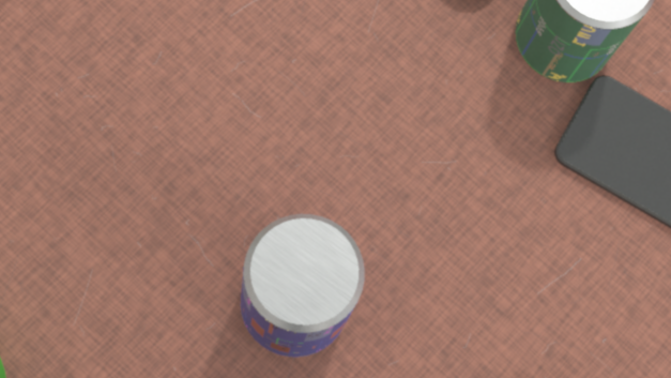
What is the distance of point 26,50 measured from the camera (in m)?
0.93

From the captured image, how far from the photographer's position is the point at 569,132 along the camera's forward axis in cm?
93.6

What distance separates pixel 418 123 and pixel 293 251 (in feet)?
0.62

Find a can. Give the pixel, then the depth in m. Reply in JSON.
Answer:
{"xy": [300, 284], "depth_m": 0.785}

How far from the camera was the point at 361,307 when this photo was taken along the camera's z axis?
35.29 inches

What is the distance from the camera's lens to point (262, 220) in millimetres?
907

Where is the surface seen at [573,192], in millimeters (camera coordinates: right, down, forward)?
(171, 2, 933)

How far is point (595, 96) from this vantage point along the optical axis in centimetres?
94.6

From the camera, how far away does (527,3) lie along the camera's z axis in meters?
0.93

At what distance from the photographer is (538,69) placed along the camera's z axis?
3.099 feet

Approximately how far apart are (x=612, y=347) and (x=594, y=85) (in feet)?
0.63

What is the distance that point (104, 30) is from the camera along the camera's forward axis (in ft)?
3.06

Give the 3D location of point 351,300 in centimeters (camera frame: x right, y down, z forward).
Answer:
(1.0, 6.7, 78.6)

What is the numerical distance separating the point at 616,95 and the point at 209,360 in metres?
0.35
